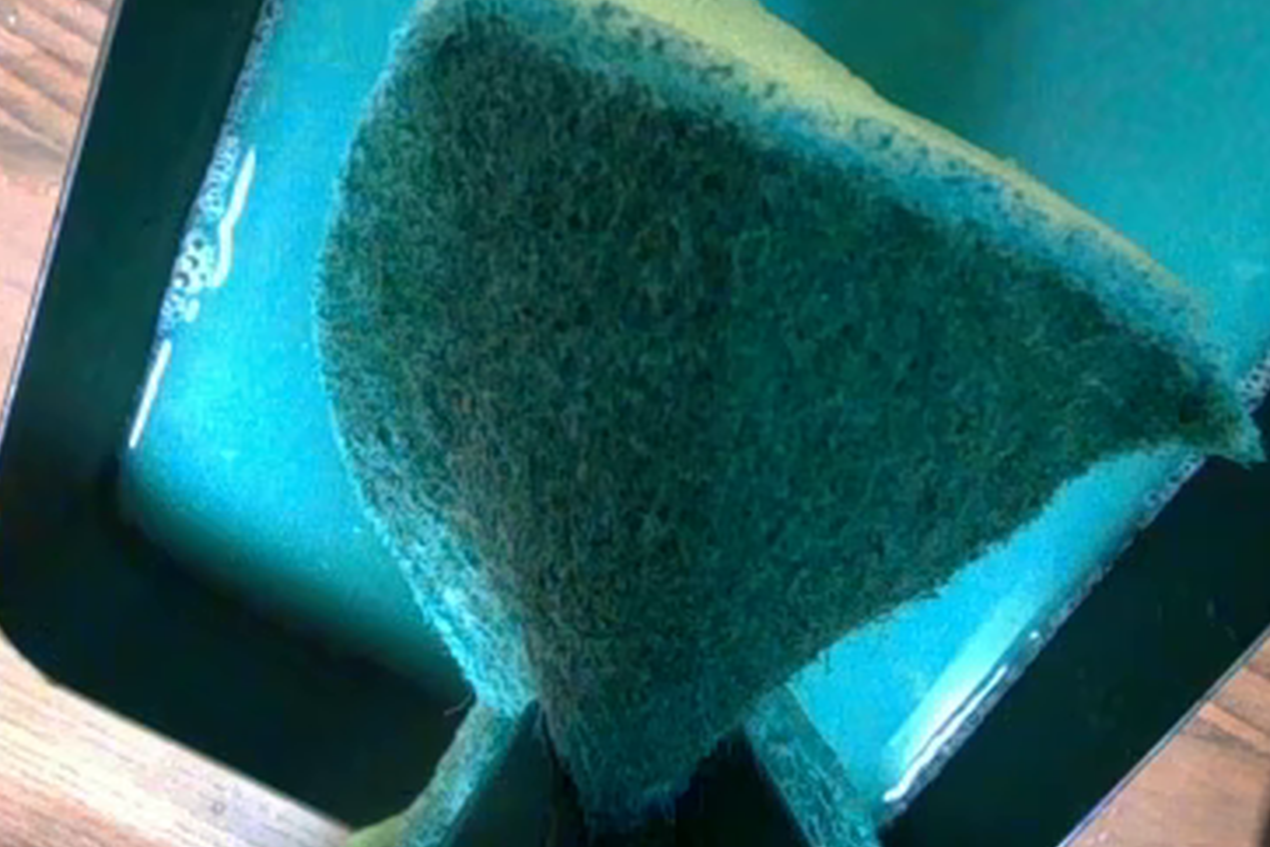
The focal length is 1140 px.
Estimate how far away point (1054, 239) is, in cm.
7.3
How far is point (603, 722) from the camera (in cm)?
8.2
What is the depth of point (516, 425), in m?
0.079
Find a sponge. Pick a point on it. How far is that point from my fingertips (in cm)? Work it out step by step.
Where the fingertips would meet: pixel (618, 762), depth ≈ 9.5 cm
Sponge: pixel (739, 344), depth ≈ 7.4 cm
Ahead = object depth - fingertip depth = 7.4 - 9.5 = -2.1 cm
Right of the fingertips ≈ 0.8 cm
Down from the fingertips ≈ -3.5 cm
Distance = √(ahead² + right² + down²) = √((-2.1)² + 0.8² + (-3.5)²) = 4.2 cm
